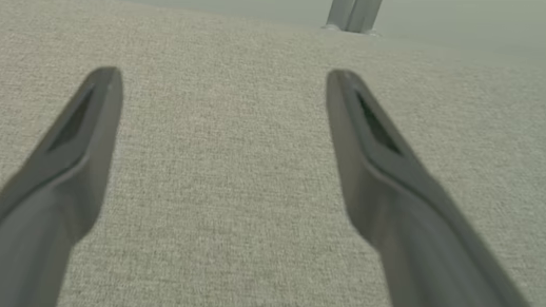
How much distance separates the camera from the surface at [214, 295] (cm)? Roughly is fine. 23
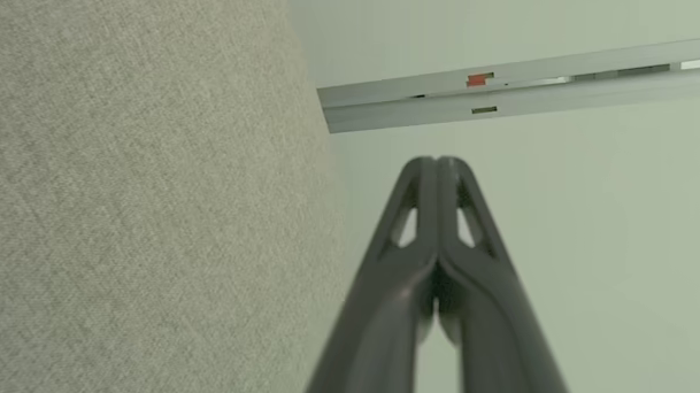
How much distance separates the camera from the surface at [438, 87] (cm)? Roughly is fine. 75
